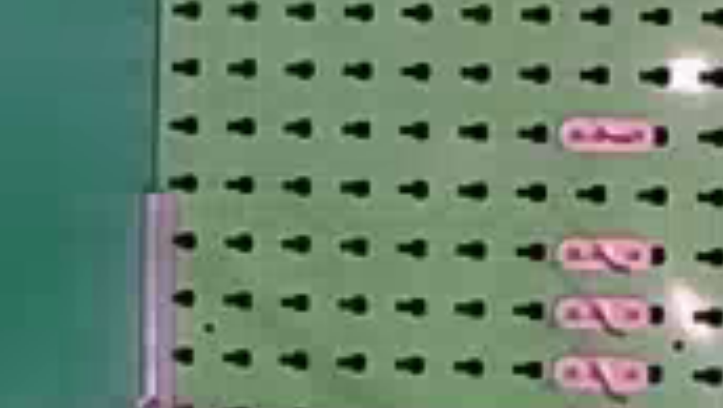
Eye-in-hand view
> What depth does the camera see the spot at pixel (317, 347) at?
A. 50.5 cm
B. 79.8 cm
B
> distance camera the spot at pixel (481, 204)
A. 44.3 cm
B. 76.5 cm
B
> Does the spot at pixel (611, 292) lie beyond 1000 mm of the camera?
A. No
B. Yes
A
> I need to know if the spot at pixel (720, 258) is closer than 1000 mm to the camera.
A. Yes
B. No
A
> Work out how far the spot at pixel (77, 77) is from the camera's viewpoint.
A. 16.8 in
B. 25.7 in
B
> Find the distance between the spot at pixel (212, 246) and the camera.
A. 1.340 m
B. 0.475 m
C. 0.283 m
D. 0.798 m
D
